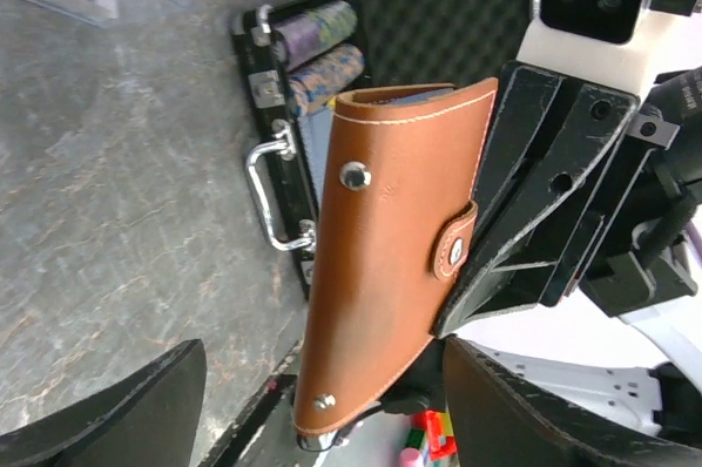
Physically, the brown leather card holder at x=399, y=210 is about 102 mm in length.
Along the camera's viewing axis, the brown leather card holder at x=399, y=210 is 142 mm out.
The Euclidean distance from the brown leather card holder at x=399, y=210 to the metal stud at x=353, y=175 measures 20 mm.
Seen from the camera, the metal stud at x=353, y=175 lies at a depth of 128 mm.
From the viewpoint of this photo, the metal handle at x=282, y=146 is 436 mm away.
